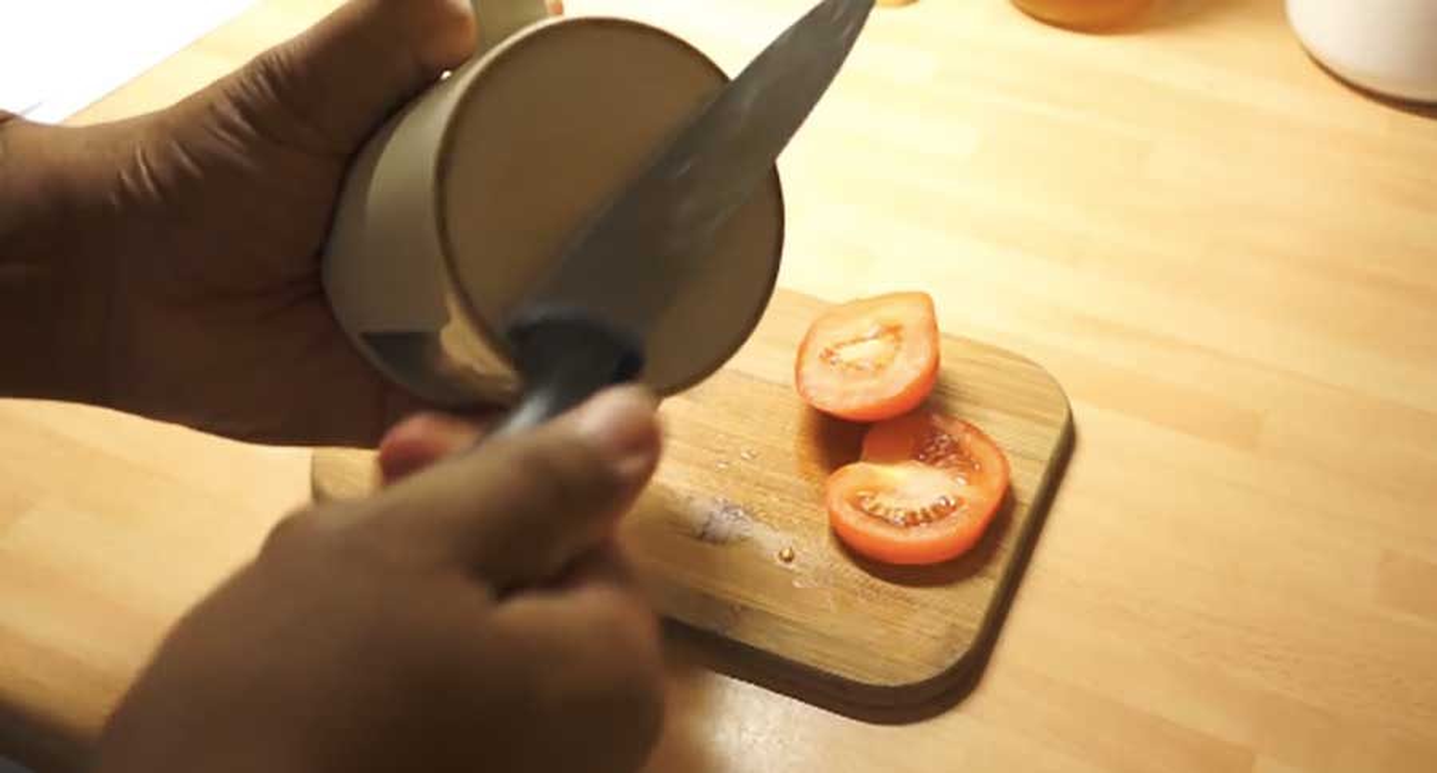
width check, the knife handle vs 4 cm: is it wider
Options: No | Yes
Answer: No
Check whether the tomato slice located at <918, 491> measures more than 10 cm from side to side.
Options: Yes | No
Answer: No
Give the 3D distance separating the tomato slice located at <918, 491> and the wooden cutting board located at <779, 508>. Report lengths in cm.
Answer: 5 cm.
